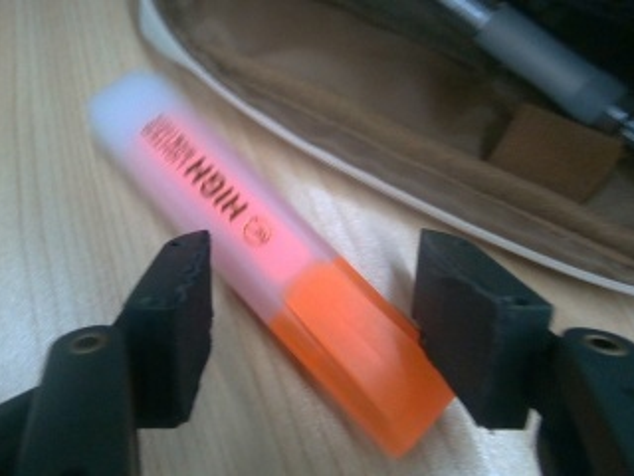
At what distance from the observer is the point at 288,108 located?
0.12 meters

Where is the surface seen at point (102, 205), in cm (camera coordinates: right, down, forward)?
(-6.1, -0.9, 11.7)

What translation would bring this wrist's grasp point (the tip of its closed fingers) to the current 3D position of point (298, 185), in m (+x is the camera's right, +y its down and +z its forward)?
(-0.004, -0.021, 0.011)

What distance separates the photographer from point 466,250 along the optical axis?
3.41 inches

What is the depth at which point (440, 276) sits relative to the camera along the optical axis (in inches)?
3.20

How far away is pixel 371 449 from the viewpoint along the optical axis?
0.327 feet

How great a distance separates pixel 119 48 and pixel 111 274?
0.08m

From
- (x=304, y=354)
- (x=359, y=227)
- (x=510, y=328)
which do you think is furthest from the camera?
(x=359, y=227)

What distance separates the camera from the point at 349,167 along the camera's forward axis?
117 mm

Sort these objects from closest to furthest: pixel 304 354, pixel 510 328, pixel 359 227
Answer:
1. pixel 510 328
2. pixel 304 354
3. pixel 359 227

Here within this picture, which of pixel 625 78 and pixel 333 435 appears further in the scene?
pixel 625 78

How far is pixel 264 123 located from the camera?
118mm

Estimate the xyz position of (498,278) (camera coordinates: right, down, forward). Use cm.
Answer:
(3.0, 0.7, 7.5)

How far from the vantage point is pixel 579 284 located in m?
0.12

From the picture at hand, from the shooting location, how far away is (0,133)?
12.4cm

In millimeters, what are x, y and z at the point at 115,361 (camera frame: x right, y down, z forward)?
(-29, 18, 59)

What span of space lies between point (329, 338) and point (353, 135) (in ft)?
0.19

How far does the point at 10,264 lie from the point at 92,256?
2.2 cm

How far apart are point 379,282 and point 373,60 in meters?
0.07

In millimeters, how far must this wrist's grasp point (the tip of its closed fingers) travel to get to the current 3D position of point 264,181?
25

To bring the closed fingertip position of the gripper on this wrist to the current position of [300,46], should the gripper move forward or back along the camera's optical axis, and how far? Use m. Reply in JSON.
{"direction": "forward", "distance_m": 0.018}

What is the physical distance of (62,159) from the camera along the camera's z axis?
0.12 meters

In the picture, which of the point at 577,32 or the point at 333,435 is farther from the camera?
the point at 577,32

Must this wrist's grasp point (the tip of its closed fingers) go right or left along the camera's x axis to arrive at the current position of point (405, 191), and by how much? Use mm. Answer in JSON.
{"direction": "right", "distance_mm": 25}

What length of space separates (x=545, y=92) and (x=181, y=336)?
0.373 ft

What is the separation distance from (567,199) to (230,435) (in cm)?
10.1
